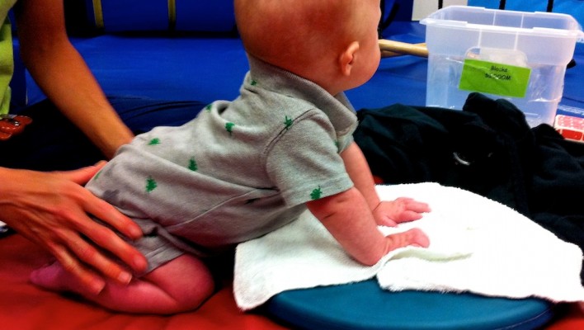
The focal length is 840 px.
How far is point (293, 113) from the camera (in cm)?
86.8
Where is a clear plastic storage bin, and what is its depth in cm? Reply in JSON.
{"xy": [500, 57], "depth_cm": 153.0}
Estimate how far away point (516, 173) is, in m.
1.158
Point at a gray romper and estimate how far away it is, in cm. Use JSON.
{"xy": [233, 166], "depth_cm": 89.1}
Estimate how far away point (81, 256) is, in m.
0.909
